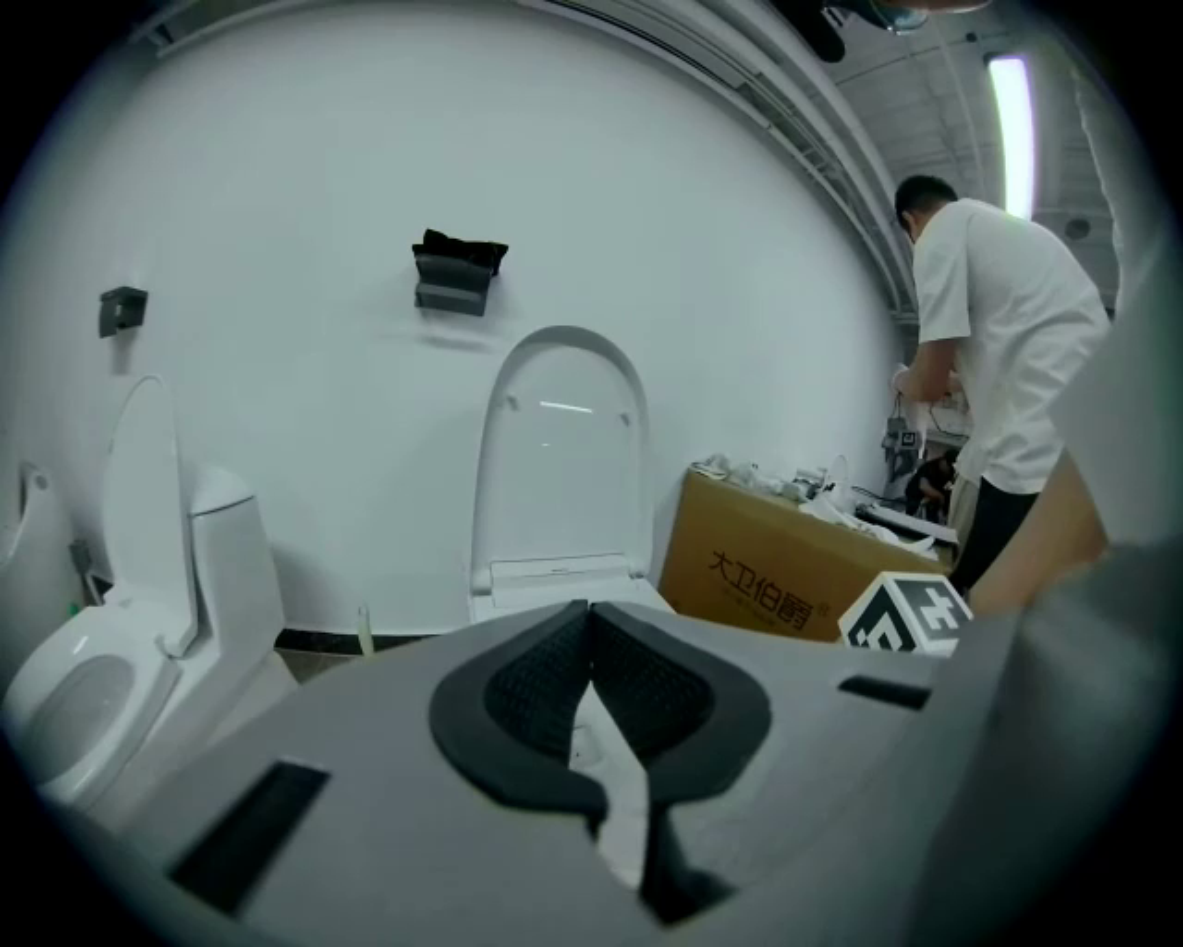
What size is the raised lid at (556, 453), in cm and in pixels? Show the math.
True size: about 48.2 cm
Edges: (549, 330), (563, 557)
Apparent size = sqrt((563 - 549)^2 + (557 - 330)^2) = 227 px
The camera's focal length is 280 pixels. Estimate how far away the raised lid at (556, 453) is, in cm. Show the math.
Depth = focal length * true size / apparent size = 280 * 48.2 / 227 = 59.5 cm
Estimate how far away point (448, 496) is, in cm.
67.9
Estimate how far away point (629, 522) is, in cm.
64.7
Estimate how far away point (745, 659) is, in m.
0.061
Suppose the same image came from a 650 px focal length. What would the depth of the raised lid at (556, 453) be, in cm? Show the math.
Depth = focal length * true size / apparent size = 650 * 48.2 / 227 = 138.0 cm
